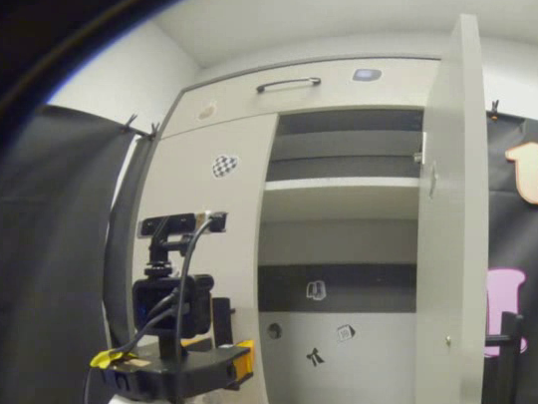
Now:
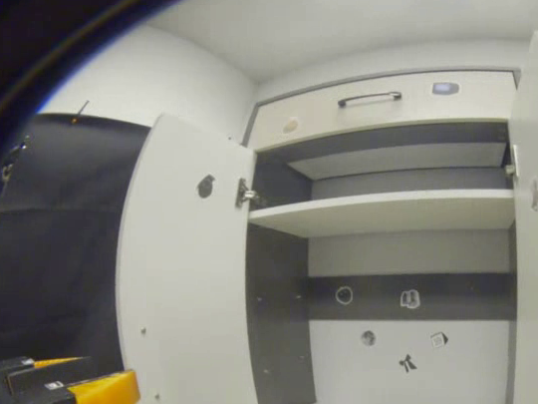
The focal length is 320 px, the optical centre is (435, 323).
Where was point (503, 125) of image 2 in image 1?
[419, 112]
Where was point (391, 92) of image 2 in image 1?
[311, 77]
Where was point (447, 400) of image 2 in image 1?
[356, 395]
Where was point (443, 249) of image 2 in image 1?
[351, 240]
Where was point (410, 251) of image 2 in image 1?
[318, 242]
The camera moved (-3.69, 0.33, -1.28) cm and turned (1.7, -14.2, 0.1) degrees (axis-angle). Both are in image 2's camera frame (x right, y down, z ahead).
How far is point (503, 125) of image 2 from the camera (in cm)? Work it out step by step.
Match in image 1: (419, 112)
Lens distortion: too large to triangulate
Depth by eye ≈ 43.3 cm
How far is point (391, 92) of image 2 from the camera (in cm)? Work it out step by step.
Match in image 1: (311, 77)
Lens distortion: too large to triangulate
Depth by eye ≈ 41.4 cm
